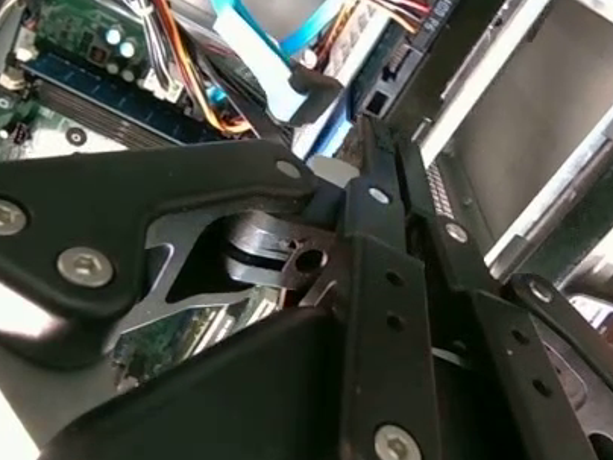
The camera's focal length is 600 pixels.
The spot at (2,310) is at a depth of 7 centimetres.
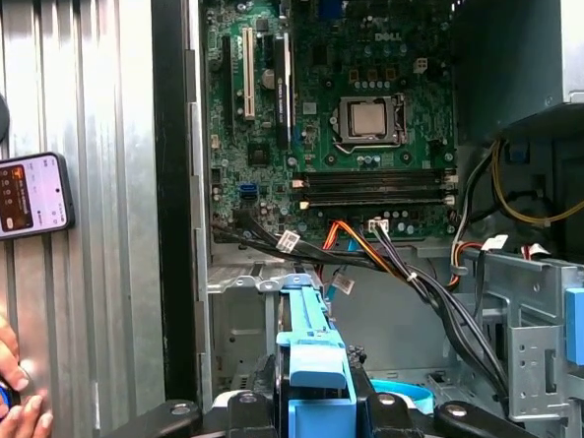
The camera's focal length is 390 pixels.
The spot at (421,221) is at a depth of 39 centimetres.
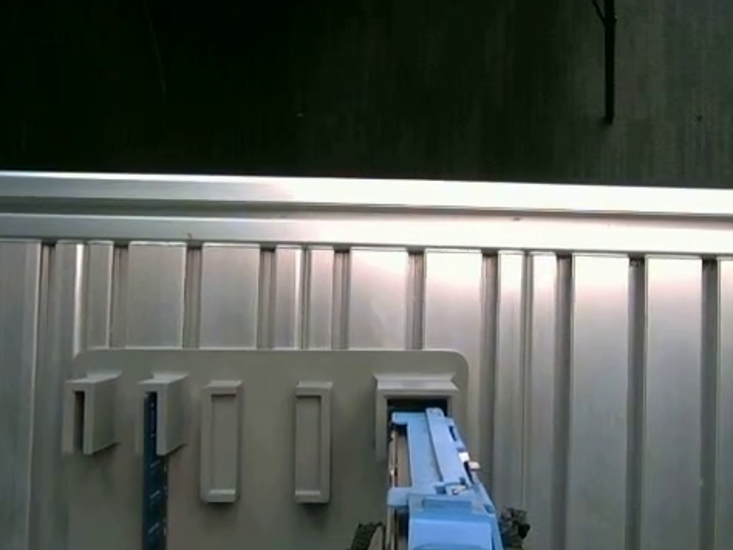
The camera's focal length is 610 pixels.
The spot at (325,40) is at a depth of 112 centimetres.
